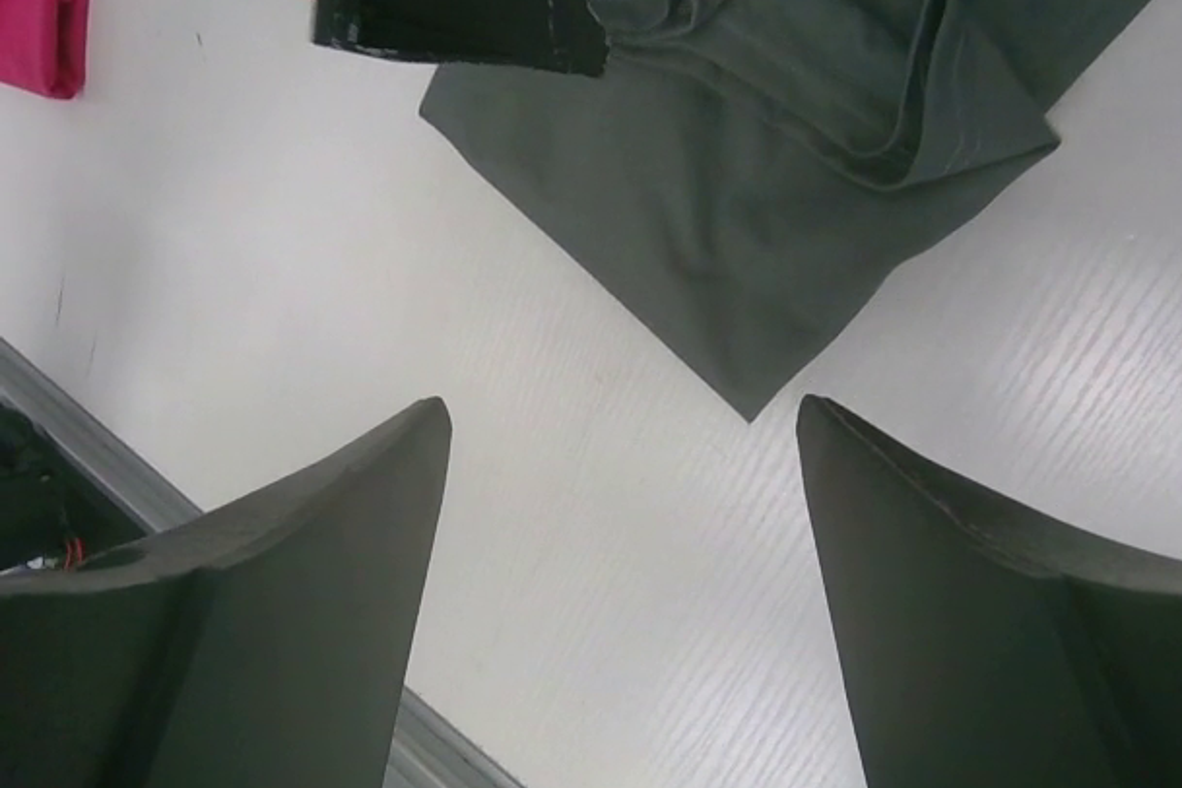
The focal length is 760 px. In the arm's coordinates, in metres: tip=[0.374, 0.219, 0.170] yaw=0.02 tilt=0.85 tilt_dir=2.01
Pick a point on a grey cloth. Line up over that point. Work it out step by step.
Grey cloth: at (847, 45)
Where the gripper would land: (788, 346)
Error right in the image ≈ 0.019 m
Error up in the image ≈ 0.104 m
Image right, in the arm's axes = (cos(yaw), sin(yaw)) = (cos(0.02), sin(0.02)) = (1.000, 0.020)
Image up, in the arm's axes = (-sin(yaw), cos(yaw)) = (-0.020, 1.000)
Move = error right × image right + error up × image up = 0.019 × (1.000, 0.020) + 0.104 × (-0.020, 1.000) = (0.017, 0.104) m
New position = tip + move = (0.374, 0.219) + (0.017, 0.104) = (0.391, 0.323) m
Distance to move = √(0.017² + 0.104²) = 0.105 m
Lined up before moving (within 0.02 m)? 0.105 ≥ 0.02, so no
